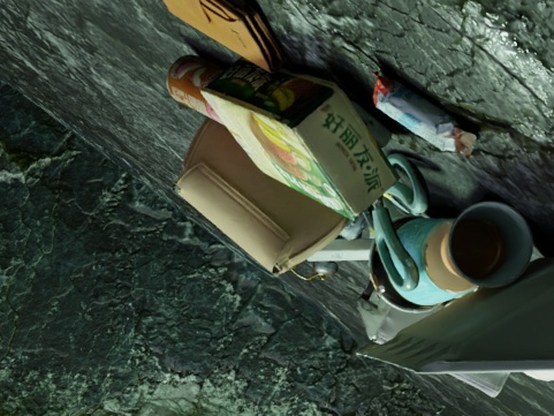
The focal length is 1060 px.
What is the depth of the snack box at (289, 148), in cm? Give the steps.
Edge pixels: (238, 62), (366, 209)
Actual size ≈ 19.0 cm
Apparent size = √((366 − 238)² + (209 − 62)²) = 195 px
Distance = focal length × actual size ÷ apparent size = 1060 × 19.0 ÷ 195 = 103.3 cm
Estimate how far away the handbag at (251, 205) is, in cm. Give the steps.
Edge pixels: (193, 137), (332, 241)
Actual size ≈ 20.6 cm
Apparent size = √((332 − 193)² + (241 − 137)²) = 174 px
Distance = focal length × actual size ÷ apparent size = 1060 × 20.6 ÷ 174 = 125.5 cm
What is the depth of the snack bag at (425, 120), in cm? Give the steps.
Edge pixels: (373, 87), (474, 149)
Actual size ≈ 9.5 cm
Apparent size = √((474 − 373)² + (149 − 87)²) = 119 px
Distance = focal length × actual size ÷ apparent size = 1060 × 9.5 ÷ 119 = 84.6 cm
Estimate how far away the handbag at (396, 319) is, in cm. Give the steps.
Edge pixels: (355, 304), (508, 377)
Actual size ≈ 22.7 cm
Apparent size = √((508 − 355)² + (377 − 304)²) = 170 px
Distance = focal length × actual size ÷ apparent size = 1060 × 22.7 ÷ 170 = 141.5 cm
